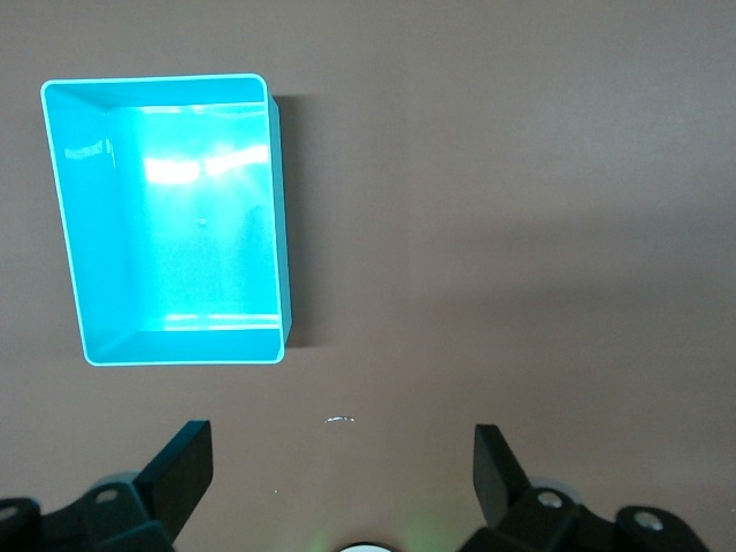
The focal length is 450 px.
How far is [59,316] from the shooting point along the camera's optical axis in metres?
0.620

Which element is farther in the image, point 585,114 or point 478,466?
point 585,114

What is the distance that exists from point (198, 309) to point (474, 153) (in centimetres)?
42.6

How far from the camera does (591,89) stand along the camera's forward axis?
553 millimetres

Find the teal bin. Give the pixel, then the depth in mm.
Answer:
(278, 207), 533 mm

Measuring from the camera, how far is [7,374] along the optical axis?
2.095ft

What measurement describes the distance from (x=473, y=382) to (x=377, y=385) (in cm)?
13.6

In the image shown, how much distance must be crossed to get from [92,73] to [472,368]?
2.067 ft

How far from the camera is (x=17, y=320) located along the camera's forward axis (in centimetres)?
62.1

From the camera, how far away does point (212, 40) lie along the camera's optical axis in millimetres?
545

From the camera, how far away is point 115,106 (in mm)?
553

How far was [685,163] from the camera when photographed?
570 millimetres

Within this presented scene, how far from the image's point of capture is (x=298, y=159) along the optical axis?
574 mm

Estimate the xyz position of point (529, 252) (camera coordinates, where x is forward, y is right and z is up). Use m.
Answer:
(0.596, 0.211, 0.038)

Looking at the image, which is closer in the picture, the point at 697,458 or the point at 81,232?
the point at 81,232

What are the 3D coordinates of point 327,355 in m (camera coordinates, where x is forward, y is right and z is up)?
(0.630, -0.063, -0.106)

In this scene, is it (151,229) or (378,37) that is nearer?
(378,37)

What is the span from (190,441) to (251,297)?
49.1 centimetres

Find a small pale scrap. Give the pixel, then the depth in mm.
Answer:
(337, 419), 650 mm
